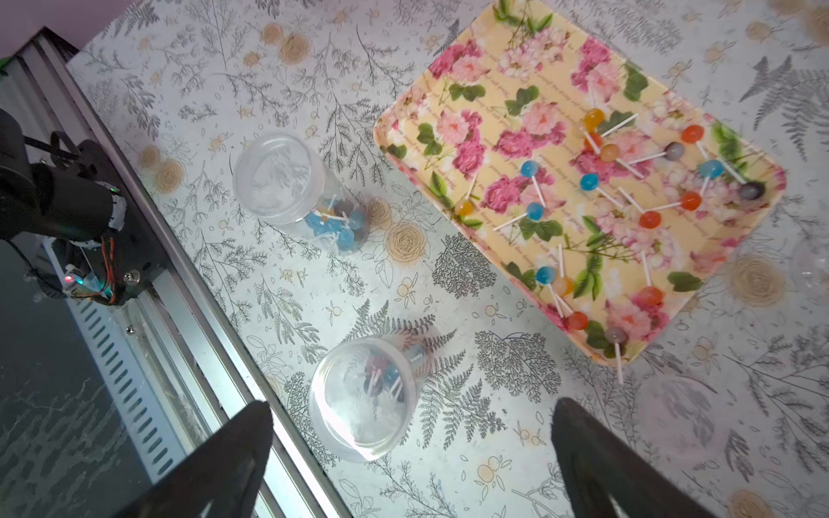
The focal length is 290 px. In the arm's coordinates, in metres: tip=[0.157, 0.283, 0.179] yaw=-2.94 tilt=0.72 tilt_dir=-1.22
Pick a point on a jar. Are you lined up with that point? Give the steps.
Jar: at (286, 187)
Going straight down, the gripper lands at: (435, 364)
Offset right in the image ≈ -0.085 m
Offset up in the image ≈ 0.105 m
Image right, in the arm's axes = (cos(yaw), sin(yaw)) = (cos(-2.94), sin(-2.94)) = (-0.980, -0.200)
Image up, in the arm's axes = (-sin(yaw), cos(yaw)) = (0.200, -0.980)
Move = offset right · image right + offset up · image up = -0.085 · (-0.980, -0.200) + 0.105 · (0.200, -0.980) = (0.104, -0.086) m
Target = tip + move = (0.157, 0.283) + (0.104, -0.086) = (0.261, 0.197) m
Distance to move = √(0.104² + (-0.086)²) = 0.135 m
Lined up (within 0.02 m)? 0.135 ≥ 0.02, so no
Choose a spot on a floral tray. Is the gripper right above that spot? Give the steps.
Floral tray: at (496, 106)
Going straight down, the gripper lands at: (435, 364)
Offset right in the image ≈ 0.064 m
Offset up in the image ≈ 0.232 m
Image right, in the arm's axes = (cos(yaw), sin(yaw)) = (cos(-2.94), sin(-2.94)) = (-0.980, -0.200)
Image up, in the arm's axes = (-sin(yaw), cos(yaw)) = (0.200, -0.980)
Move = offset right · image right + offset up · image up = 0.064 · (-0.980, -0.200) + 0.232 · (0.200, -0.980) = (-0.016, -0.240) m
Target = tip + move = (0.157, 0.283) + (-0.016, -0.240) = (0.141, 0.043) m
Distance to move = √((-0.016)² + (-0.240)²) = 0.241 m
Lined up (within 0.02 m)? 0.241 ≥ 0.02, so no
